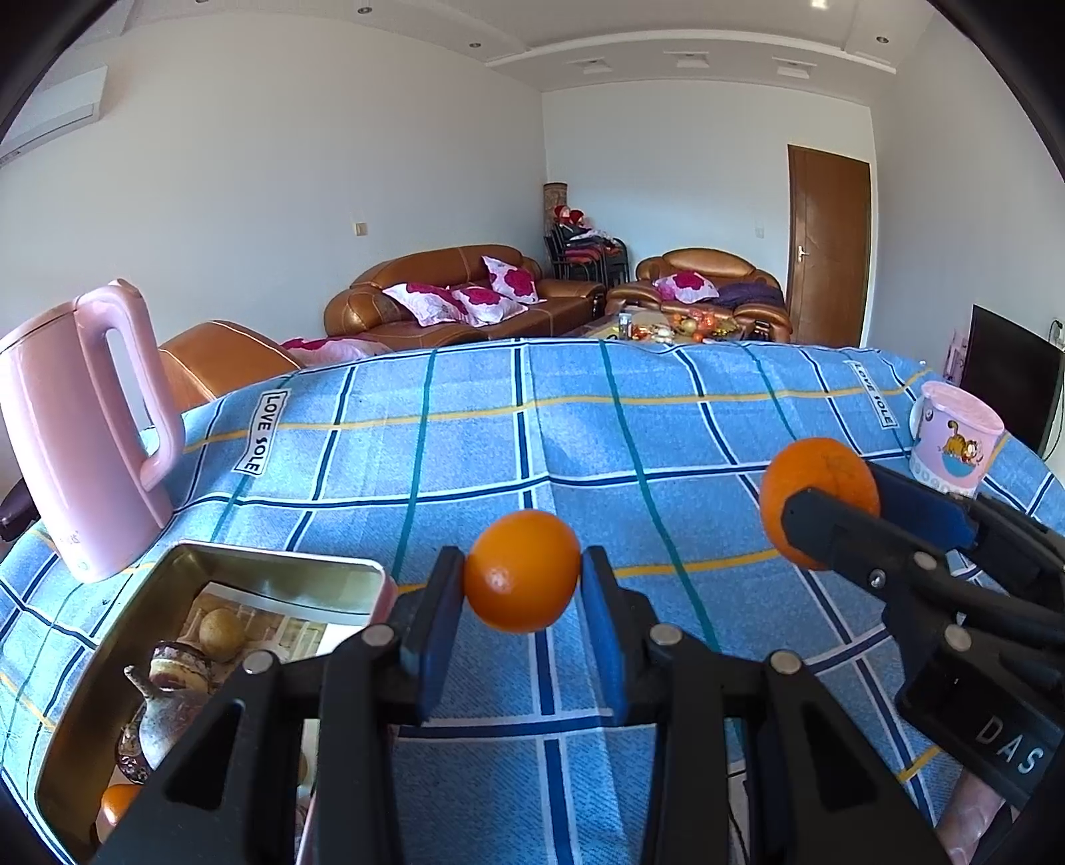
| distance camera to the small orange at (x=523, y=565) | 10.7 cm |
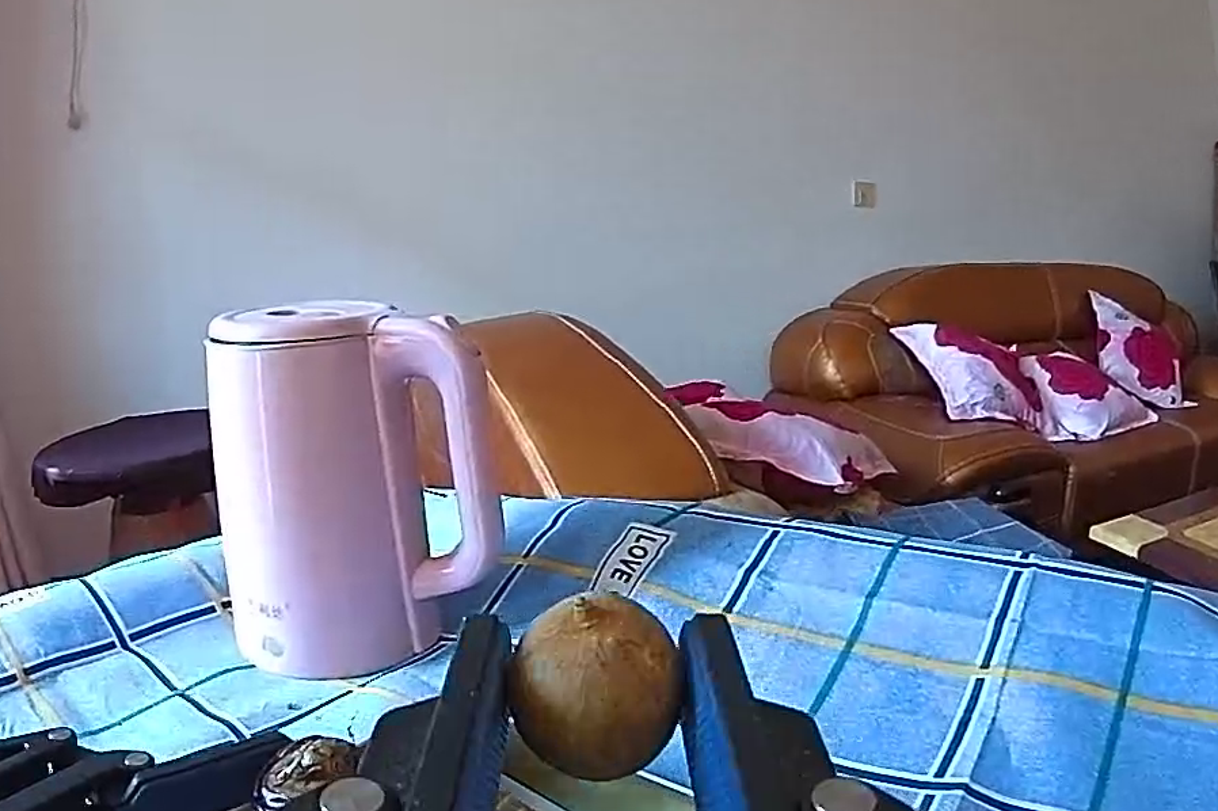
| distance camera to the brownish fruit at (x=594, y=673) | 10.5 cm |
